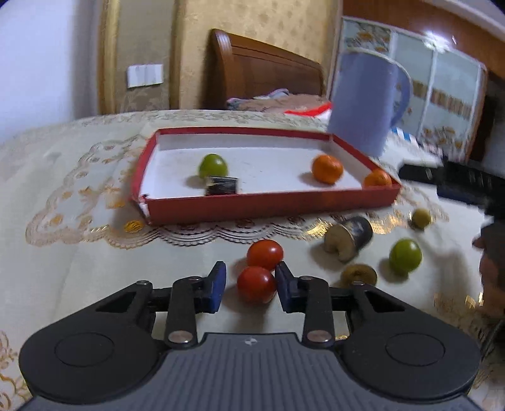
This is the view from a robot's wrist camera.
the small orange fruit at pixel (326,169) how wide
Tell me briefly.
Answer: Close to 4.3 cm.
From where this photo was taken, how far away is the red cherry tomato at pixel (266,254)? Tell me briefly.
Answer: Approximately 16.6 cm.
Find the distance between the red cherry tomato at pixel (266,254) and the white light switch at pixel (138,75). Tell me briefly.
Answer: About 96.2 cm, straight-line.
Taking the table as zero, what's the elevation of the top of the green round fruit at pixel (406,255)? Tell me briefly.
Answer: Its top is 2.8 cm up.
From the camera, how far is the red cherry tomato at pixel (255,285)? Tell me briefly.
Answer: Somewhere near 13.6 cm.
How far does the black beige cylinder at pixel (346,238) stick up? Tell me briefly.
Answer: Its top is 3.0 cm up.
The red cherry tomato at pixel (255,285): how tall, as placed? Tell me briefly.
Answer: It's 3.0 cm tall.
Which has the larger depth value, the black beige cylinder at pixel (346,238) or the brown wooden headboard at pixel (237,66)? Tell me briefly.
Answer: Probably the brown wooden headboard.
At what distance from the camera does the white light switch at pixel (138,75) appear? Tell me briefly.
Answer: Estimated at 77.3 cm.
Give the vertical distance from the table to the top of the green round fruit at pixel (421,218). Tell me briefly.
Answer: Its top is 2.0 cm up.
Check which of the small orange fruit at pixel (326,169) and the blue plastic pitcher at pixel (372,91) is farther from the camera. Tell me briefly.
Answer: The blue plastic pitcher, by depth.
